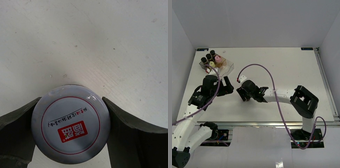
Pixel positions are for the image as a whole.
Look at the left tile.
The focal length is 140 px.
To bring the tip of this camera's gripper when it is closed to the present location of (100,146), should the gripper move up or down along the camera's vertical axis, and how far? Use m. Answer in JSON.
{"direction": "down", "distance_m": 0.028}

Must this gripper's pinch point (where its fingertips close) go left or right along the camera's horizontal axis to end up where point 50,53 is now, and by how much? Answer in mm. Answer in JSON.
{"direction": "left", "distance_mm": 35}

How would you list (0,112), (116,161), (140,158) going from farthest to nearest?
(0,112)
(116,161)
(140,158)

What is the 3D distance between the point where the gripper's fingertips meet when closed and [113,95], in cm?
7.5

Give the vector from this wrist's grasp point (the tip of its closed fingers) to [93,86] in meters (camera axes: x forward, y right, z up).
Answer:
(0.049, 0.026, 0.015)

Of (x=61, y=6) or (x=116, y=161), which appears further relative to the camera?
(x=61, y=6)

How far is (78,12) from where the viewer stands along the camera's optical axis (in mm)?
196

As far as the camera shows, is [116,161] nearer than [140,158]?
No

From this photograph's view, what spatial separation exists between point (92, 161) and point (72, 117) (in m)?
0.134

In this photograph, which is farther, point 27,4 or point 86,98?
point 27,4

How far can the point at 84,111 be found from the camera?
3.96 inches

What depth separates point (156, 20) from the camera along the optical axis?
0.663 ft

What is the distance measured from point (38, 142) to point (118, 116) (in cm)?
6.2

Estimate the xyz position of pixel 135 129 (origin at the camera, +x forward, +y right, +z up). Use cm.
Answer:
(6.9, 2.6, -2.3)

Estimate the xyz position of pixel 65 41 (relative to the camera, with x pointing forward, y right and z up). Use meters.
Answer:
(0.195, -0.026, 0.060)

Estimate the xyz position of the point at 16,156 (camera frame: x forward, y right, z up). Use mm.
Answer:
(84, -43, -46)

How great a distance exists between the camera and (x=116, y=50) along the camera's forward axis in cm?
19.9

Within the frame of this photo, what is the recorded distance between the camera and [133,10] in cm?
20.0

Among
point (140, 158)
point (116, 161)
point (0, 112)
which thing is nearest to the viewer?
point (140, 158)

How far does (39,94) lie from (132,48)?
15.0cm

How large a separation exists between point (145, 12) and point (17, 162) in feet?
0.765

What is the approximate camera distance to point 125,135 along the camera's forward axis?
0.078 metres

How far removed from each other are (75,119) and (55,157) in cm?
3.3

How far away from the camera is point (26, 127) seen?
0.099 meters

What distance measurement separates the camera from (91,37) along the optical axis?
197mm

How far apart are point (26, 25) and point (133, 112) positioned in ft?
0.654

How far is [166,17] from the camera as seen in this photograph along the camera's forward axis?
0.203m
